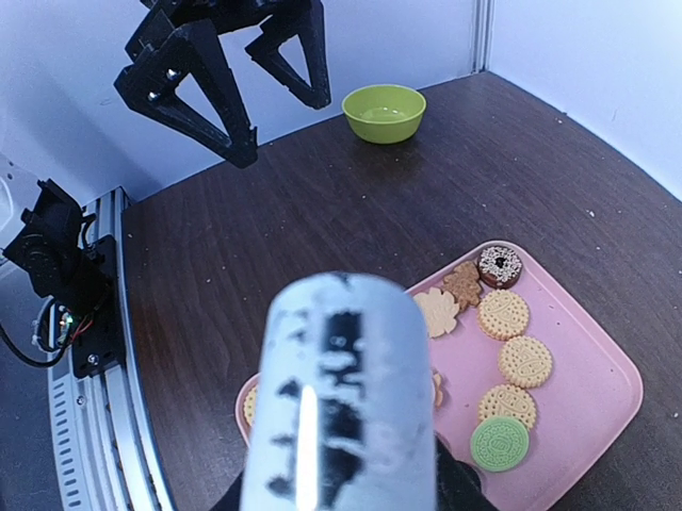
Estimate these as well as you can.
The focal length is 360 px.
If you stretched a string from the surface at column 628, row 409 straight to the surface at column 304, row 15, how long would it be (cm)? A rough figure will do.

approx. 40 cm

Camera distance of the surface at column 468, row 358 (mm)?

approx. 282 mm

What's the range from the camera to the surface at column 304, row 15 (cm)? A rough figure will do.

approx. 21 cm

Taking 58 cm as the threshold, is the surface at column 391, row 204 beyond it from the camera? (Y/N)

N

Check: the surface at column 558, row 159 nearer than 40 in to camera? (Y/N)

Y

